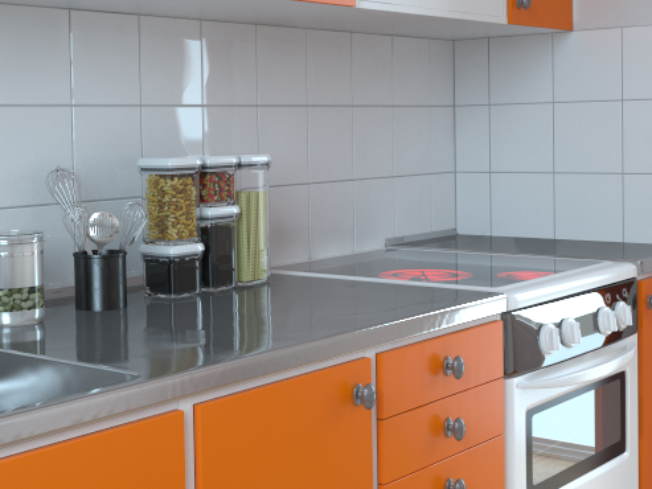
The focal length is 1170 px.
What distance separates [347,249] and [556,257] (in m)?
0.50

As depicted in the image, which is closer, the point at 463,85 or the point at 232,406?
the point at 232,406

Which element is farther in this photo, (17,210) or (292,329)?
(17,210)

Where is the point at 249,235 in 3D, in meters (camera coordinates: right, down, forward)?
(-0.15, -0.02, 2.32)

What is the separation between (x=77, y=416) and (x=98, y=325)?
1.70 feet

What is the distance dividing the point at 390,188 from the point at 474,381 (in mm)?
1067

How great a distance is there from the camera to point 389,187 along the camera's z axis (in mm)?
3101

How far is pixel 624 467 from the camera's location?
267cm

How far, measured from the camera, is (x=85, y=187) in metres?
2.24

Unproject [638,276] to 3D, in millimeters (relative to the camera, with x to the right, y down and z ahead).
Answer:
(696, 70, 2728)

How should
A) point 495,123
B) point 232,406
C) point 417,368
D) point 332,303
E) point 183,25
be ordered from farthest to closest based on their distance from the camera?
point 495,123 → point 183,25 → point 332,303 → point 417,368 → point 232,406

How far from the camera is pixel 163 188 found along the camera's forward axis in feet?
7.04

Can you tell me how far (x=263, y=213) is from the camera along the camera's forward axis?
2353mm

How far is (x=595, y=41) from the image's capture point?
3.09 meters

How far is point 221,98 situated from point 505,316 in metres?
0.79

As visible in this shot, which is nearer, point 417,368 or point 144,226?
point 417,368

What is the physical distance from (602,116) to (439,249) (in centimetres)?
55

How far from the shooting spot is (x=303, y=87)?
278cm

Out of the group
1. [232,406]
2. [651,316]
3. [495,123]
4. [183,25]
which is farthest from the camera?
[495,123]

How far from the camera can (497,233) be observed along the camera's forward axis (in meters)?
3.30

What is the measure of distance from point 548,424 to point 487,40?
50.4 inches

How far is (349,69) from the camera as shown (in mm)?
2934

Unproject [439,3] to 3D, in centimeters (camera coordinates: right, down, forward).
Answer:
(25, -53, 260)
